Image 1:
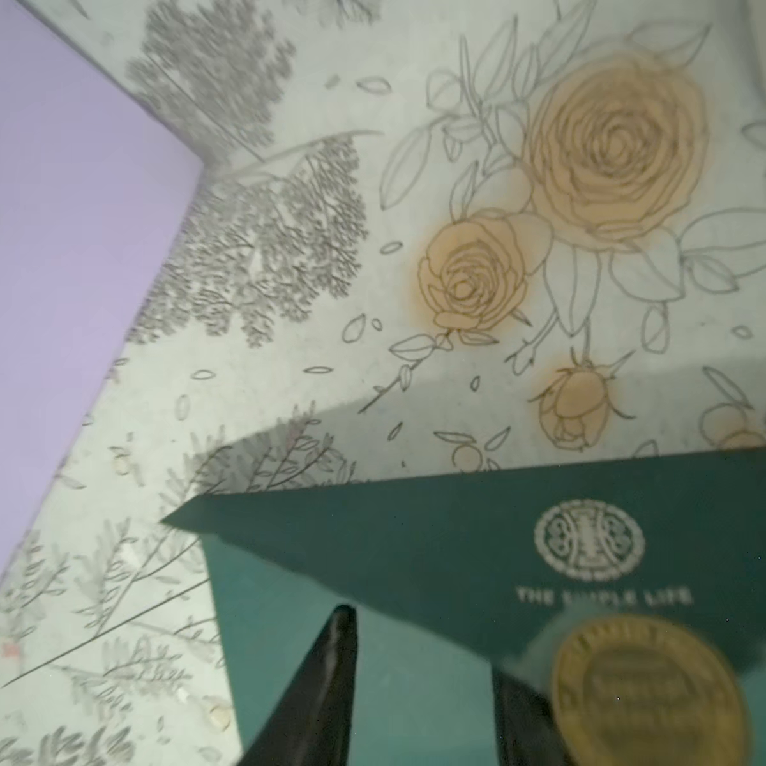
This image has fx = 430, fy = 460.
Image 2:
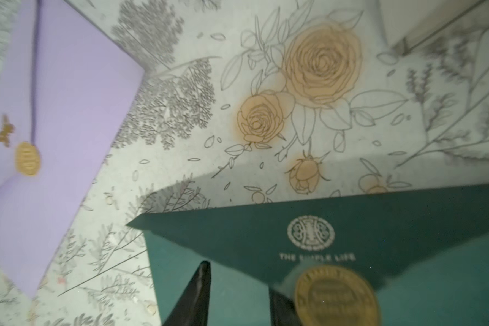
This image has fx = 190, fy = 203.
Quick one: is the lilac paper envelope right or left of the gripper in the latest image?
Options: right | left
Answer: left
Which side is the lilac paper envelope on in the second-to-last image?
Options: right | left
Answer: left
